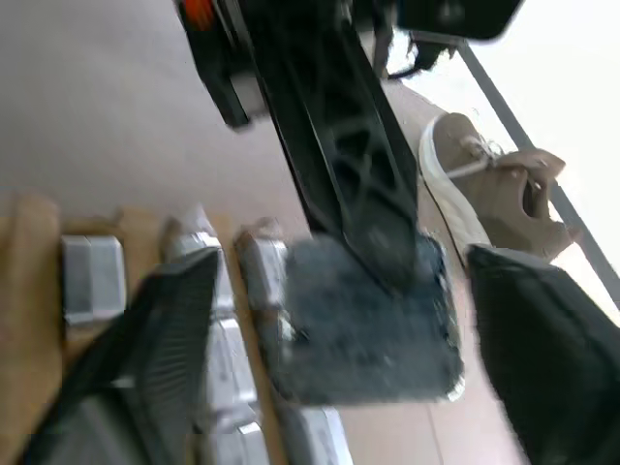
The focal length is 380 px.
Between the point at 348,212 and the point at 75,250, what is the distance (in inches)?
5.19

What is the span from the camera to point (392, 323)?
9.6 centimetres

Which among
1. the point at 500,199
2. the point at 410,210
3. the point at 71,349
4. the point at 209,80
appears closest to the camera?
the point at 410,210

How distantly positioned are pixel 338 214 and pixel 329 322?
27mm

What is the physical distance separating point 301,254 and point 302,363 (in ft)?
0.091

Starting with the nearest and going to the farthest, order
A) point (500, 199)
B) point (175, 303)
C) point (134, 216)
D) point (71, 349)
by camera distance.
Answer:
point (175, 303) → point (71, 349) → point (134, 216) → point (500, 199)

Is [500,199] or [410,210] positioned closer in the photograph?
[410,210]

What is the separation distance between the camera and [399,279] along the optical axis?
0.311 ft

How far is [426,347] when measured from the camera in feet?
0.314

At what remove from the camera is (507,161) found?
1.376 ft

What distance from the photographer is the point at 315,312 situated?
0.097m

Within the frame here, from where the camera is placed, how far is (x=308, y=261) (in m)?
0.098

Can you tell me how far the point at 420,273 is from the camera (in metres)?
0.095

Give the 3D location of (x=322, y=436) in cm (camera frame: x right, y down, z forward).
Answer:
(0.8, 9.9, 18.1)

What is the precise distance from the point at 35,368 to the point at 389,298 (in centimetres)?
13.5

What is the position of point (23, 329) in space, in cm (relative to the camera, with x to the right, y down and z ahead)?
(-10.9, 3.9, 14.7)

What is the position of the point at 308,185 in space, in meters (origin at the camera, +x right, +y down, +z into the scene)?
(0.001, -0.011, 0.099)

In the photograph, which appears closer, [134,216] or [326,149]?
[326,149]

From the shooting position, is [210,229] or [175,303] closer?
[175,303]

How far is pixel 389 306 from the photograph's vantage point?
0.315 ft

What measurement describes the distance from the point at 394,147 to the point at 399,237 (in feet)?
0.074

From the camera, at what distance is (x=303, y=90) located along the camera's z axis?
3.99 inches

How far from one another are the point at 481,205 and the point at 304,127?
14.79 inches
